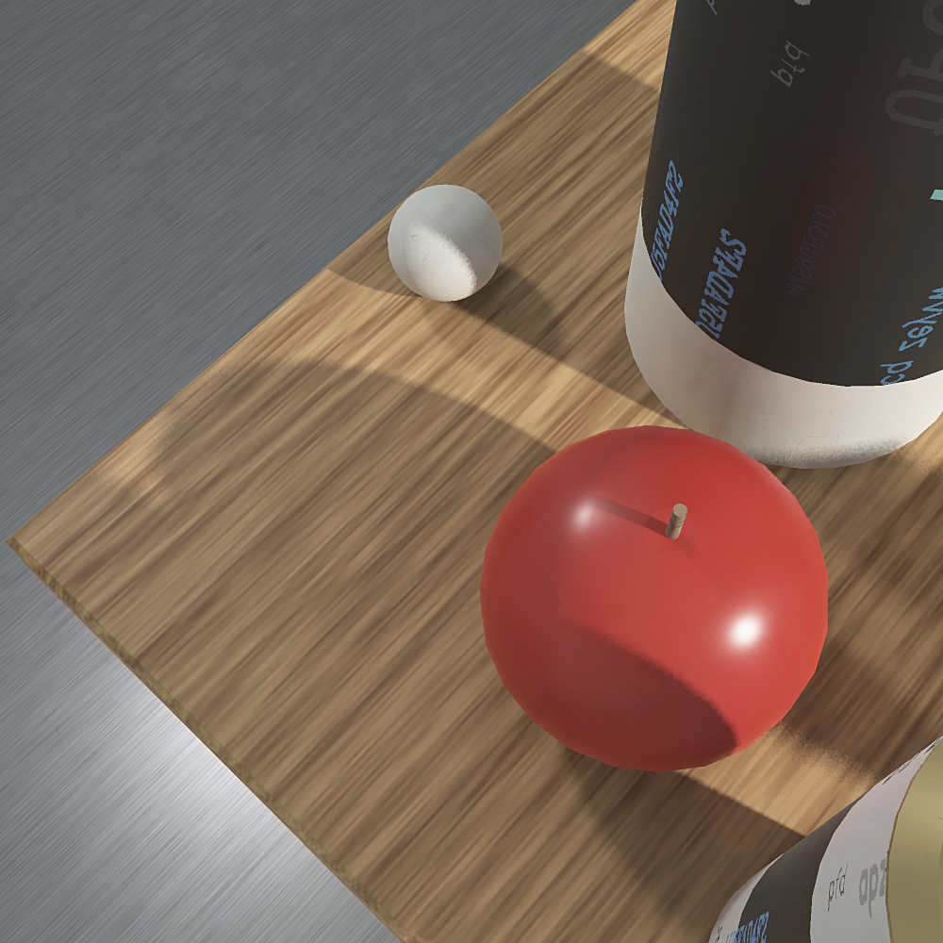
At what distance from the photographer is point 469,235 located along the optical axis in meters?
0.298

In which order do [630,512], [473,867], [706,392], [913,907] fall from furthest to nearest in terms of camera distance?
[706,392], [473,867], [630,512], [913,907]

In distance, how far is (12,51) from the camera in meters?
1.622

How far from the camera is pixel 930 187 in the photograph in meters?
0.204

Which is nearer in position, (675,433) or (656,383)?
(675,433)

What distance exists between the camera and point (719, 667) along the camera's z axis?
0.218m

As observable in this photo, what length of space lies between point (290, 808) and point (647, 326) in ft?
0.453

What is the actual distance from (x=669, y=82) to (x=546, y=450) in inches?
3.78

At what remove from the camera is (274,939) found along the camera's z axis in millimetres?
1130

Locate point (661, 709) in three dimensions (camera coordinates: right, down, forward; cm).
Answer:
(3.4, 4.3, 22.0)

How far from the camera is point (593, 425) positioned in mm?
304

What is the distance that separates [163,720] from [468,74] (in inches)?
35.57

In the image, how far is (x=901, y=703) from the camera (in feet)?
0.894

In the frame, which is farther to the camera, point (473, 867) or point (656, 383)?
point (656, 383)

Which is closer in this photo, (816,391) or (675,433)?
(675,433)

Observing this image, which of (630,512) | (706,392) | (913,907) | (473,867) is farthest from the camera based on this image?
(706,392)

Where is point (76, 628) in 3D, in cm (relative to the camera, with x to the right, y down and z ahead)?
(-40.8, 16.2, 126.6)

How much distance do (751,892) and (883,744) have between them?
0.214 feet

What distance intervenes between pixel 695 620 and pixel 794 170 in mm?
80

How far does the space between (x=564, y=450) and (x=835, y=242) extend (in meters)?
0.066

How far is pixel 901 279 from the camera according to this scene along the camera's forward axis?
0.745 feet

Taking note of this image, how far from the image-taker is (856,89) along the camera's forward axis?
0.191 meters

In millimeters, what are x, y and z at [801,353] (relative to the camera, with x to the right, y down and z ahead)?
(69, -25, 255)
